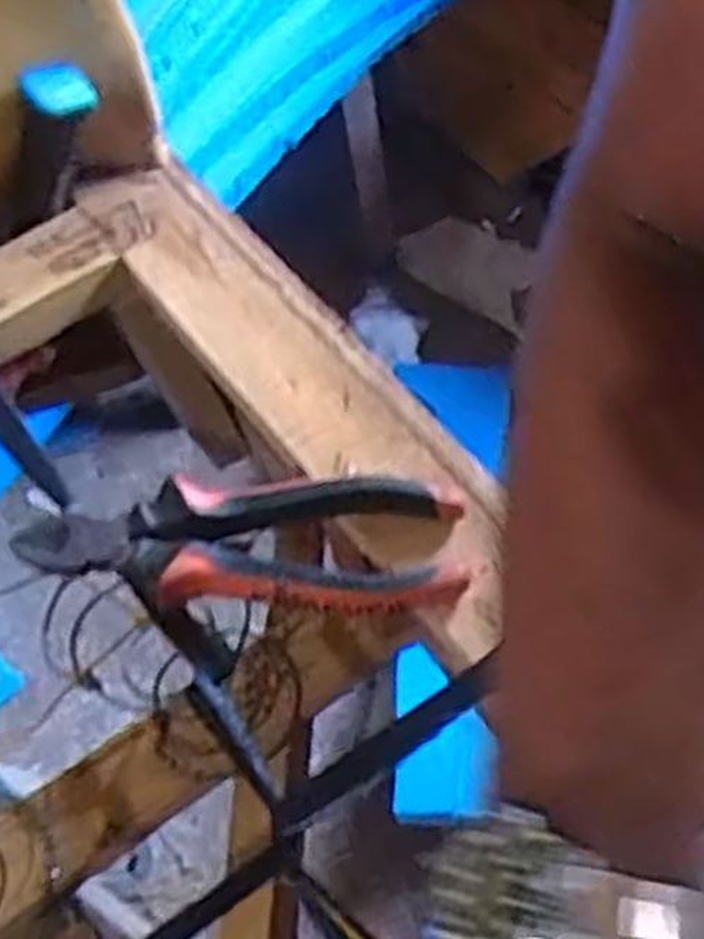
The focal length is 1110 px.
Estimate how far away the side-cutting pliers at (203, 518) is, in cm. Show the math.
Opposite edges: (34, 567), (464, 567)
True span parallel to the image plane ≈ 17.1 cm
Span in pixels = 464 - 34 = 430 px
Distance from the camera = focal length * true span / span in pixels = 1110 * 17.1 / 430 = 44.1 cm
